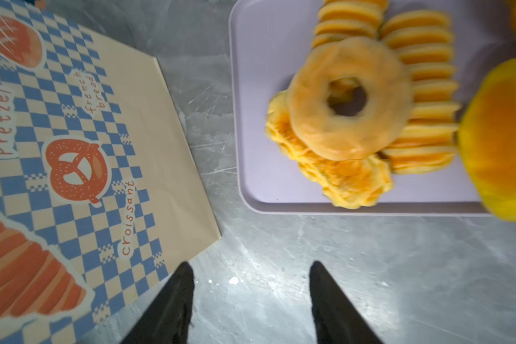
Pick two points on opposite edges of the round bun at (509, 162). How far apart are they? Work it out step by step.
Actual size ≈ 12.6 cm
Opposite edges: (509, 60), (509, 220)
Size in the image = 220 - 60 = 160 px
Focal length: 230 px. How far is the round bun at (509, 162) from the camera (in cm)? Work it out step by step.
Depth = focal length * actual size / size in the image = 230 * 12.6 / 160 = 18.1 cm
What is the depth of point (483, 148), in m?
0.195
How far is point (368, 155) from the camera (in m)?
0.206
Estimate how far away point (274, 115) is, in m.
0.256
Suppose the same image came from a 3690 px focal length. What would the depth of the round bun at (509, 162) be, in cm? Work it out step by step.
Depth = focal length * actual size / size in the image = 3690 * 12.6 / 160 = 290.6 cm
